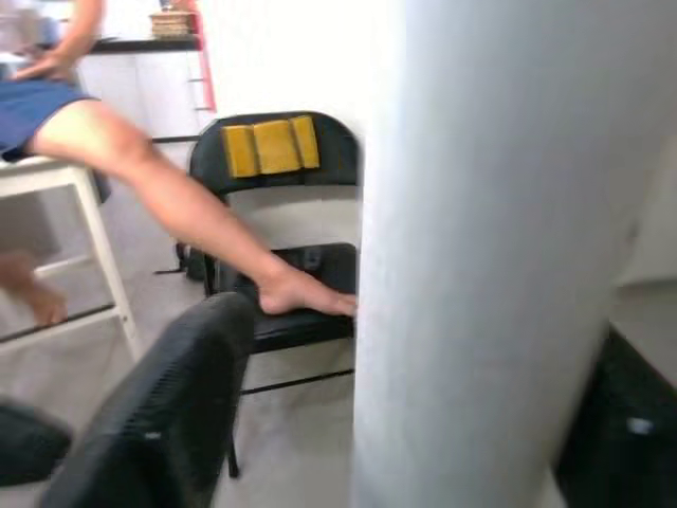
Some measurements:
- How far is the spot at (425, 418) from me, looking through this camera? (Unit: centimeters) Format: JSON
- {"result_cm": 6.7}
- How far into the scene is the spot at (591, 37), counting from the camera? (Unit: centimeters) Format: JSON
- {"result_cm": 4.6}
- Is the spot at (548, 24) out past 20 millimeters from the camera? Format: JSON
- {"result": true}
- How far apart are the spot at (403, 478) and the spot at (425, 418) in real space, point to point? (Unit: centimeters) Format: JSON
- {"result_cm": 1.6}
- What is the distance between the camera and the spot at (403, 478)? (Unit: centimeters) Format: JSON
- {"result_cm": 7.4}
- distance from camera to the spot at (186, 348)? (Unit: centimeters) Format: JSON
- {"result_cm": 7.1}
